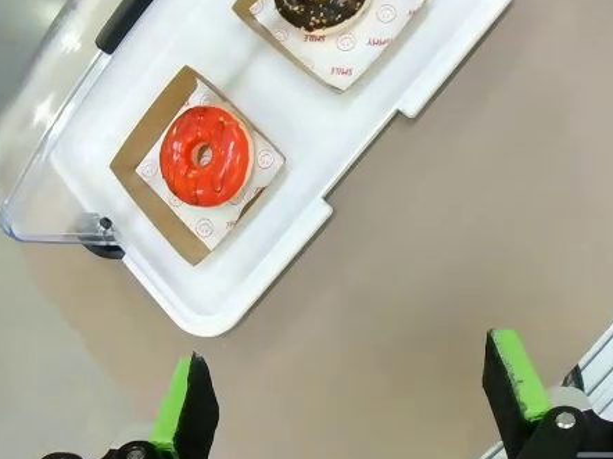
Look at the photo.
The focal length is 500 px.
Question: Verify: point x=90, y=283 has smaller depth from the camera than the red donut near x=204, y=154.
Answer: No

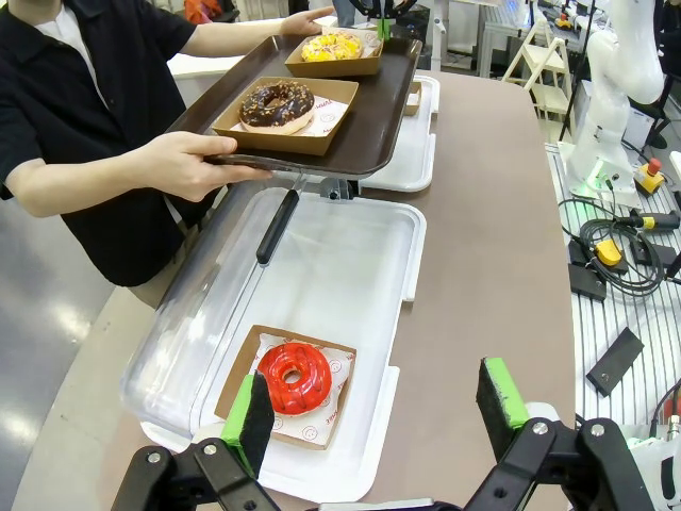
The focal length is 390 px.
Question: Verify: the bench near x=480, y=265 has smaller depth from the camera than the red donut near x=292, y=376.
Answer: No

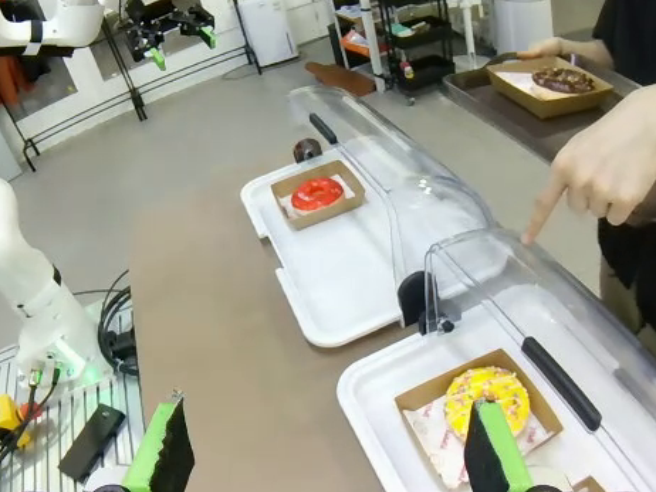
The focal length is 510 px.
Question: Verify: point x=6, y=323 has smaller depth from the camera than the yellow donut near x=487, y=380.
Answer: No

